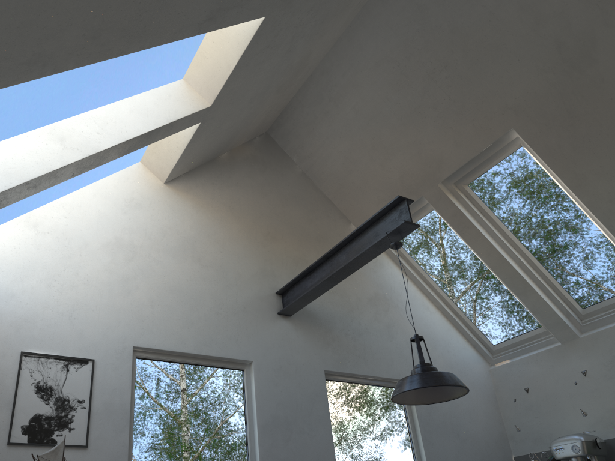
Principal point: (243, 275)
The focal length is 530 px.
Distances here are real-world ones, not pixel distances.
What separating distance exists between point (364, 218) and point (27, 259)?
3.30 m

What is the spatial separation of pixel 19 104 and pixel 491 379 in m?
9.91

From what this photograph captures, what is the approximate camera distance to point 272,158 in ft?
17.7

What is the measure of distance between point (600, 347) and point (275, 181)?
3261 mm

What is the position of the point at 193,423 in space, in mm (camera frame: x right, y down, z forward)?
(-372, 1081, 3831)

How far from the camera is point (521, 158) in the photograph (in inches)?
173

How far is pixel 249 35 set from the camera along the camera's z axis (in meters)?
3.31

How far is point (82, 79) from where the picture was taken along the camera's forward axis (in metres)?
10.9

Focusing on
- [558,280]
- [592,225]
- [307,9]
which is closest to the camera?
[307,9]

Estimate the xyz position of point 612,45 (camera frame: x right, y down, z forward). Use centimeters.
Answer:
(249, -154, 351)

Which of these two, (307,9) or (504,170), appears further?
(504,170)

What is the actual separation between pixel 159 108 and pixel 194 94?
1.17 feet

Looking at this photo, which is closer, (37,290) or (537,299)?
(37,290)

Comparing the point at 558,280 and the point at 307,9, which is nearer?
the point at 307,9

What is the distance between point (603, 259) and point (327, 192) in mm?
2507

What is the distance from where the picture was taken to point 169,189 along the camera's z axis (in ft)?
15.0

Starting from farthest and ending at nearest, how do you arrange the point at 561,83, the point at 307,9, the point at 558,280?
1. the point at 558,280
2. the point at 561,83
3. the point at 307,9

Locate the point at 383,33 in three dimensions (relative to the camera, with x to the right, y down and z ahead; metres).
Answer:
(1.18, -1.99, 4.32)

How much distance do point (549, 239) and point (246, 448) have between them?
3202 millimetres

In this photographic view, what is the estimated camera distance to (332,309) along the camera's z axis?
15.9 ft

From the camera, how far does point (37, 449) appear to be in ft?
10.5

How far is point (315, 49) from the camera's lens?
172 inches

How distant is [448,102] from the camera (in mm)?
4314
